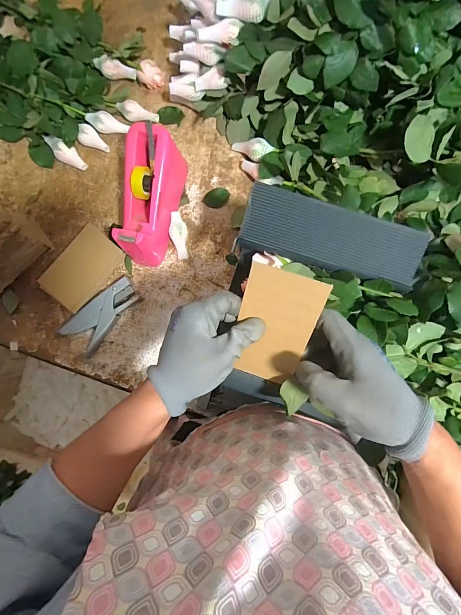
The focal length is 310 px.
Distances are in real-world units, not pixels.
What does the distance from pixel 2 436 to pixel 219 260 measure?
3.270ft

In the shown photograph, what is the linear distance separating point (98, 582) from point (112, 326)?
416 millimetres

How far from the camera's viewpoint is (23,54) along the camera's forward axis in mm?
539

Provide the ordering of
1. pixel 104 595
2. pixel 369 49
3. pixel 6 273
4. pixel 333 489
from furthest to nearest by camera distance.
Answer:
pixel 6 273, pixel 369 49, pixel 333 489, pixel 104 595

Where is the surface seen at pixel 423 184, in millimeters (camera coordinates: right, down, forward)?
(308, -196, 497)

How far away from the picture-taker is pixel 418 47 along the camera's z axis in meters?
0.41

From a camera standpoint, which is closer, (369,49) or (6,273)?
(369,49)

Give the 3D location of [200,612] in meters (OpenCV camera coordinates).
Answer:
(-0.016, 0.156, 0.160)

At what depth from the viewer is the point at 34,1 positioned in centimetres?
58.5

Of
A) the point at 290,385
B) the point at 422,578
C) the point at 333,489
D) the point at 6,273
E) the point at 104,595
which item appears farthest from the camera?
the point at 6,273

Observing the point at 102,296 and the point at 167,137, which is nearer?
the point at 167,137

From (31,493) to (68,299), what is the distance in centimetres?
33.3

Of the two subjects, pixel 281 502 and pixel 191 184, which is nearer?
pixel 281 502

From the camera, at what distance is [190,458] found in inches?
13.52

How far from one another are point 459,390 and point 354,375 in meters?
0.20

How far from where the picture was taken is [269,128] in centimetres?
52.1

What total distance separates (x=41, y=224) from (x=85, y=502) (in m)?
0.49

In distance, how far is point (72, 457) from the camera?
0.994ft

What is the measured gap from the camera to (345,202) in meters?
0.47

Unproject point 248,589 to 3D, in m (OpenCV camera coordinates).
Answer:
(0.010, 0.160, 0.176)

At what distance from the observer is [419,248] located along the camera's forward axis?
355 millimetres

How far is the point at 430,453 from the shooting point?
25.6cm

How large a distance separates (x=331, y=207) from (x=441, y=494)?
0.971 ft
